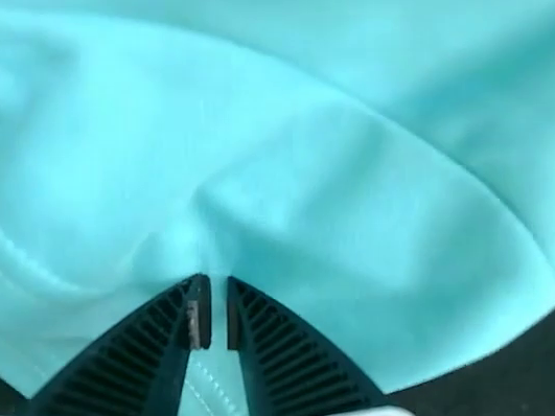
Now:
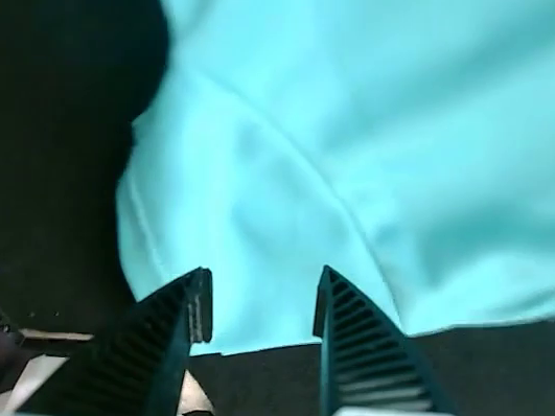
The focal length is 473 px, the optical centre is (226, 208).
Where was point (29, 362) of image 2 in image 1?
out of view
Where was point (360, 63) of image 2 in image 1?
[127, 71]
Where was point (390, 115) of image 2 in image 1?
[199, 122]
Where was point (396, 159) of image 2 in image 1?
[236, 174]
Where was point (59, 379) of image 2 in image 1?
on the gripper
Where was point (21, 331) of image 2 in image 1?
out of view
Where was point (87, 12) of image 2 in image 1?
out of view
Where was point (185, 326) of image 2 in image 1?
on the gripper
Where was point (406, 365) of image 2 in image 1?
on the gripper
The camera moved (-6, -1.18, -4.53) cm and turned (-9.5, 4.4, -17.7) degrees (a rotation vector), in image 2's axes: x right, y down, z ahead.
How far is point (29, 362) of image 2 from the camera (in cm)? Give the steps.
Same point in image 1: out of view, so can't triangulate
Depth ≈ 22.2 cm
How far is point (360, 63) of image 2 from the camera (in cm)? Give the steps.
Same point in image 1: (127, 71)
Lens distortion: small
With the camera's turn undone = (127, 71) rotated by (9.5, -4.4, 17.7) degrees = (144, -54)
Shift in x = 144 - 360 = -216 px
Pixels from centre = 144 - 226 = -82 px
Depth = (focal length · move right - pixels from centre · move ahead) / shift = (473 · (-6) - (-82) · (-4.53)) / (-216) = (-2838 - 371.46) / (-216) = -3209.46 / (-216) = 14.9 cm
